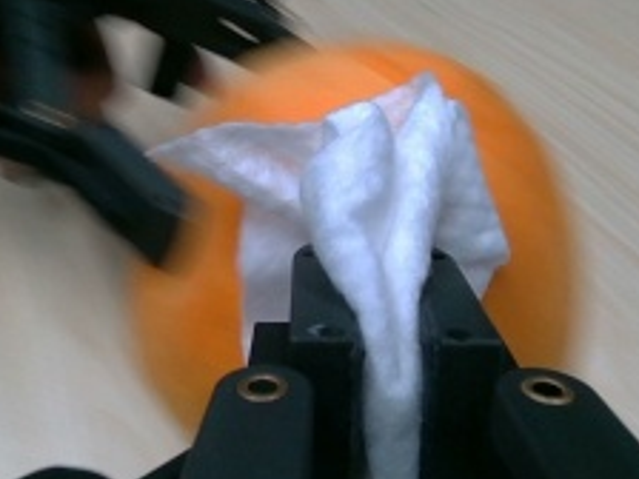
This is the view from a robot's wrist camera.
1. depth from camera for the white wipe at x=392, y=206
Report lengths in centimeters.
Maybe 9.3 cm.
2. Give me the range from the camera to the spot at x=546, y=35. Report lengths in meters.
Depth: 0.390 m.
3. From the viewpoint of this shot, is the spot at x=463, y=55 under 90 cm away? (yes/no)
yes
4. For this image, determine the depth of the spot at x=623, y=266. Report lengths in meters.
It's roughly 0.262 m from the lens.
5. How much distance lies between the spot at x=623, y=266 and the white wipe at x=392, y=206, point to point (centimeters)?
Close to 20.6 cm.
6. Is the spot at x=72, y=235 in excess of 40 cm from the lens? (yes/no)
no
